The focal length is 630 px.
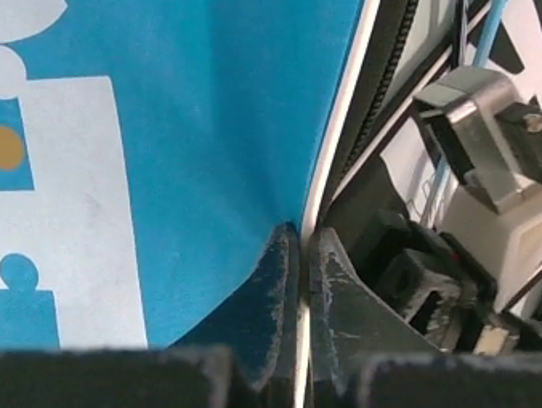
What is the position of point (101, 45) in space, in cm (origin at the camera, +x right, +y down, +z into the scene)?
(-4.5, -4.2, 16.8)

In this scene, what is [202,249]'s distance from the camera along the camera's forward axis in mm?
183

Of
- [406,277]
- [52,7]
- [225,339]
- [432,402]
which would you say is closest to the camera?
[432,402]

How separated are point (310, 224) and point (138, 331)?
0.083m

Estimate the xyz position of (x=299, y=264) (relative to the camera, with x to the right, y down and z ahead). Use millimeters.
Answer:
(6, 11, 121)

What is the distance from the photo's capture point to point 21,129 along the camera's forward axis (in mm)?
179

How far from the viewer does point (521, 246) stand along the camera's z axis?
183mm

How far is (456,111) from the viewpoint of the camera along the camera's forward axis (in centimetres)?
18.5

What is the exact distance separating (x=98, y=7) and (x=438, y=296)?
0.122 metres

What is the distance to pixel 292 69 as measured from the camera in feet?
0.484

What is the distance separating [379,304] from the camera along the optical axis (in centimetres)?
9.7

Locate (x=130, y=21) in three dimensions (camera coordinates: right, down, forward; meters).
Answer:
(-0.036, -0.048, 0.163)

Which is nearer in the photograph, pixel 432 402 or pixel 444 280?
pixel 432 402

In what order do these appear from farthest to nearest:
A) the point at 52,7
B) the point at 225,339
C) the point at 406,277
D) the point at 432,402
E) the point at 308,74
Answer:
the point at 406,277 → the point at 52,7 → the point at 308,74 → the point at 225,339 → the point at 432,402

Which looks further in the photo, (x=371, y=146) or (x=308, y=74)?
(x=371, y=146)

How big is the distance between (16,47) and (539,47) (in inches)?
12.03

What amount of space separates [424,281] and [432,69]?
0.566 feet

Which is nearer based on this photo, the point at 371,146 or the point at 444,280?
the point at 444,280

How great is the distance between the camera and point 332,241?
0.132 meters

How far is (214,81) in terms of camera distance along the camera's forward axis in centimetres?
16.4

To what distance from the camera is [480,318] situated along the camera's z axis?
17.6 cm

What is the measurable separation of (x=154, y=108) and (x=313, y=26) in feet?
0.176
